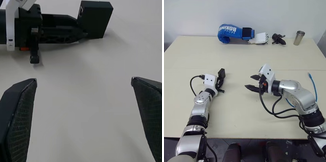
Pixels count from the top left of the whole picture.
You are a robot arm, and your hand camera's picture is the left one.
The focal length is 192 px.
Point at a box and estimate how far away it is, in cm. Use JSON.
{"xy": [96, 18], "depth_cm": 28.1}
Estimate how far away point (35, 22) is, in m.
0.236
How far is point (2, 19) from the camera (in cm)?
24.0
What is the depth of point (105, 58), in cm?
27.3
